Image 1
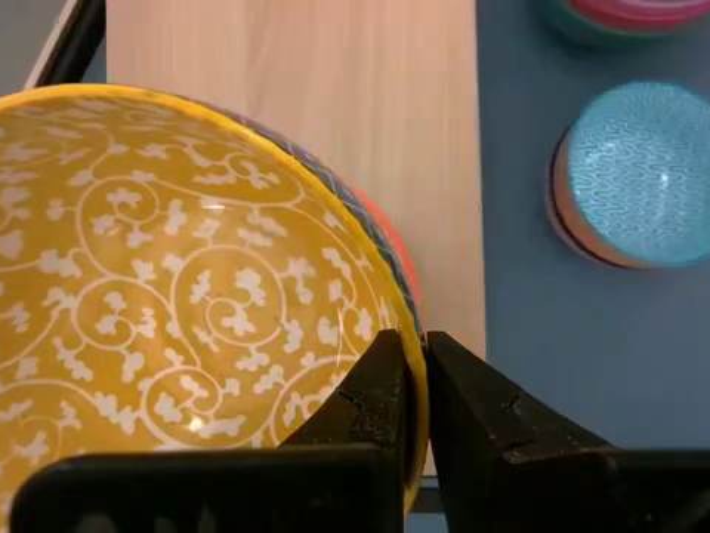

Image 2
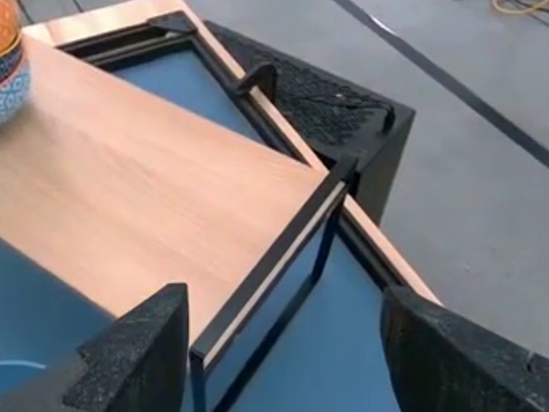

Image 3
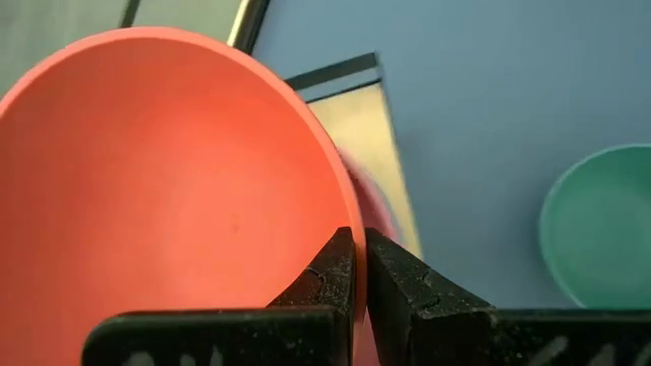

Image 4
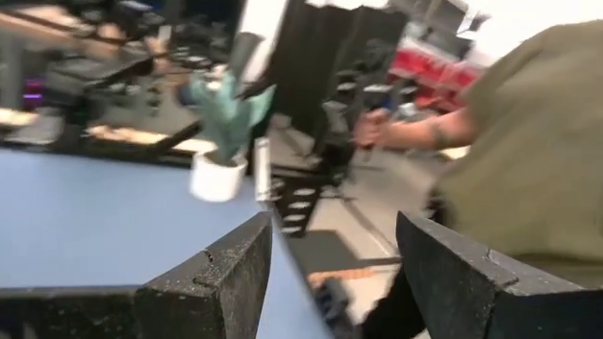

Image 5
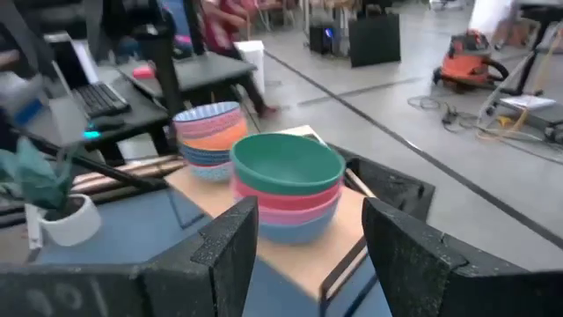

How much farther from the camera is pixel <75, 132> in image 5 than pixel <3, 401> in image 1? 89.9 centimeters
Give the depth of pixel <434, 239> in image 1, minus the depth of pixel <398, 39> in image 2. -255.5 centimeters
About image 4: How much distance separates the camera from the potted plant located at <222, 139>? 63.2 centimeters
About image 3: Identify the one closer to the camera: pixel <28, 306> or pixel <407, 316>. pixel <407, 316>
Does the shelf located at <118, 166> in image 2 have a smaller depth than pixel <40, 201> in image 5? yes
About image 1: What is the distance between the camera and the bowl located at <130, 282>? 14.2 centimeters
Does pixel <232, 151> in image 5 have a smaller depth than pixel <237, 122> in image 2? yes
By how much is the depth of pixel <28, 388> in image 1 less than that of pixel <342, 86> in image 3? 9.4 centimeters
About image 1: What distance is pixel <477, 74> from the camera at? 24.0 centimeters
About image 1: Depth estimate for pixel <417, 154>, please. 23.9 centimeters
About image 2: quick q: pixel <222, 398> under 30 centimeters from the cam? no
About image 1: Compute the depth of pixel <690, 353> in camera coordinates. 36.9 centimeters
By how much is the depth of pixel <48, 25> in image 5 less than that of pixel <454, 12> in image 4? 363.8 centimeters
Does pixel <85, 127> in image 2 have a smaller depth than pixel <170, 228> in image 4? yes
